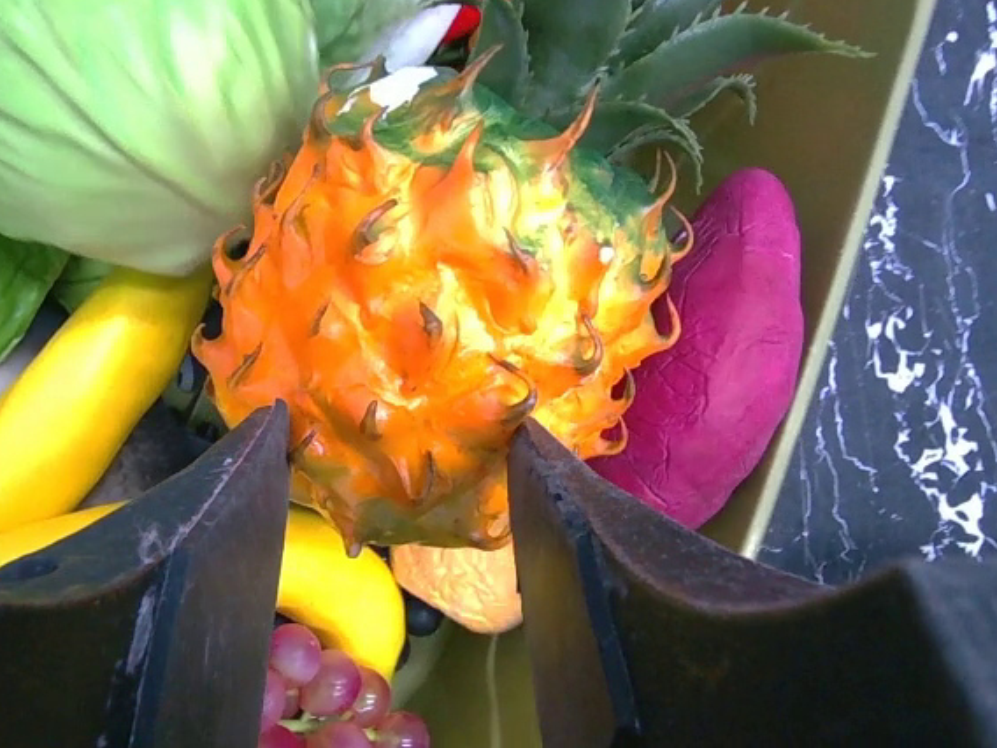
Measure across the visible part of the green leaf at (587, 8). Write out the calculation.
Real span ≈ 2.1 cm
Edge pixels: (519, 3), (629, 12)
Span in the image = √((629 - 519)² + (12 - 3)²) = 110 px
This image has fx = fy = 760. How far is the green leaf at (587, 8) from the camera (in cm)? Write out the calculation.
Distance from the camera = focal length × real span / span in the image = 760 × 2.1 / 110 = 14.5 cm
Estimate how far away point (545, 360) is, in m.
0.136
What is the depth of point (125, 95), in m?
0.153
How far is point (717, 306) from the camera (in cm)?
18.8
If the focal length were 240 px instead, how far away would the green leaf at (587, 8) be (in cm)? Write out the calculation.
Distance from the camera = focal length × real span / span in the image = 240 × 2.1 / 110 = 4.6 cm
